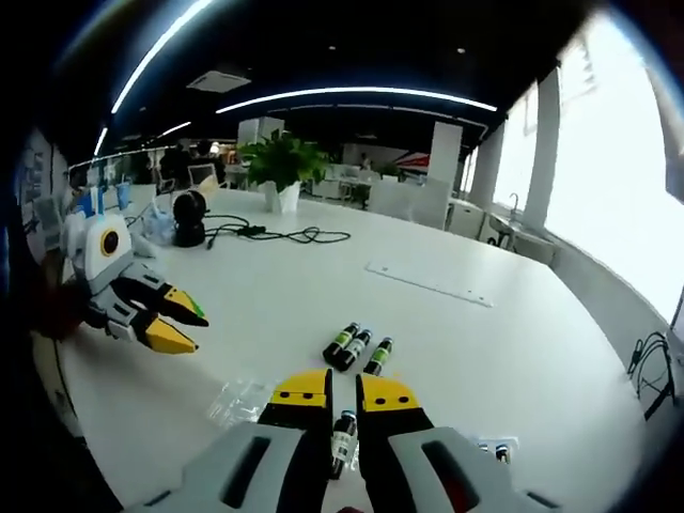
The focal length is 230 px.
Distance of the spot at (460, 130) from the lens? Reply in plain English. The depth of the spot at (460, 130) is 4.27 meters.
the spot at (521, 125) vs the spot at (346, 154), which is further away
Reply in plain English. Out of the spot at (521, 125) and the spot at (346, 154), the one further from the camera is the spot at (346, 154).
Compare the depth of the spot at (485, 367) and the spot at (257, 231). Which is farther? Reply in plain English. In terms of distance to the camera, between the spot at (485, 367) and the spot at (257, 231) the larger belongs to the spot at (257, 231).
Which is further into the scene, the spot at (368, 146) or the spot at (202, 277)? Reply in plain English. In terms of distance to the camera, between the spot at (368, 146) and the spot at (202, 277) the larger belongs to the spot at (368, 146).
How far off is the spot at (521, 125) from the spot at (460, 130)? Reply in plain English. The spot at (460, 130) and the spot at (521, 125) sit about 2.45 meters from each other.
